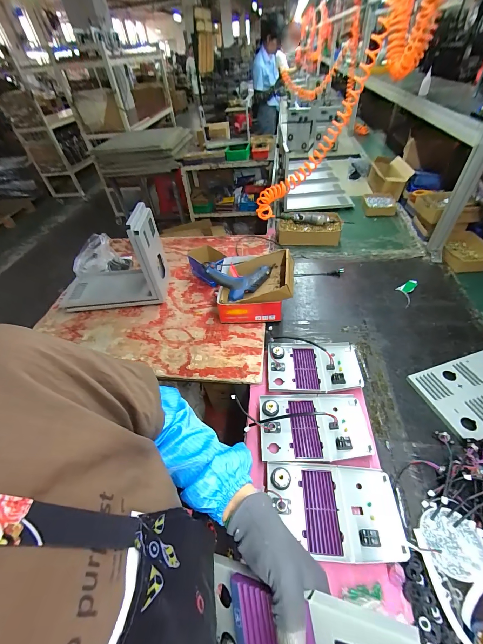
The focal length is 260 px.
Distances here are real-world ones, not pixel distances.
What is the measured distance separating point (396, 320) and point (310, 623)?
0.793 meters

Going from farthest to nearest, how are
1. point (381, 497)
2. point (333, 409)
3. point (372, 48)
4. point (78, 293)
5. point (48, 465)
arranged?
point (372, 48) > point (78, 293) > point (333, 409) > point (381, 497) > point (48, 465)

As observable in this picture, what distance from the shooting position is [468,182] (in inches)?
33.21

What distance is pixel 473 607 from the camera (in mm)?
391

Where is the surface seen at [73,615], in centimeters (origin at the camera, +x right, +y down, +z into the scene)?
(-9.6, 16.8, 14.5)

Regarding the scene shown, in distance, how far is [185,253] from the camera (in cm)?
125.2

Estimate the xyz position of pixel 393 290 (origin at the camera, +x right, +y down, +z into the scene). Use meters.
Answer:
(0.543, -0.110, 0.939)

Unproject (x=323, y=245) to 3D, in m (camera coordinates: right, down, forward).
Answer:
(0.372, -0.342, 1.192)

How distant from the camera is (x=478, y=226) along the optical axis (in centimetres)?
105.4

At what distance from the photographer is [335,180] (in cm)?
177.5

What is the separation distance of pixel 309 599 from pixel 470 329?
86.5 cm

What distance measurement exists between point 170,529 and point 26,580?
0.121 metres

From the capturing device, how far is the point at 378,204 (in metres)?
1.435

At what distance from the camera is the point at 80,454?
0.611 feet

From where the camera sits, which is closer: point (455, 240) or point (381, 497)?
point (381, 497)

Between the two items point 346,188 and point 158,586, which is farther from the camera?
point 346,188

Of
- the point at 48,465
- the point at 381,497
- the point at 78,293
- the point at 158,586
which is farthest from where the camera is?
the point at 78,293

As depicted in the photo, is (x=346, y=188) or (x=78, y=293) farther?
(x=346, y=188)

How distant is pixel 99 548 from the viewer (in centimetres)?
17.2

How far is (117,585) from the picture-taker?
173mm

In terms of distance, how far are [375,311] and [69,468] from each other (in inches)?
35.17

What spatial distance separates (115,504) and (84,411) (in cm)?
7.6

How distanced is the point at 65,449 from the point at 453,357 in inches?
34.94
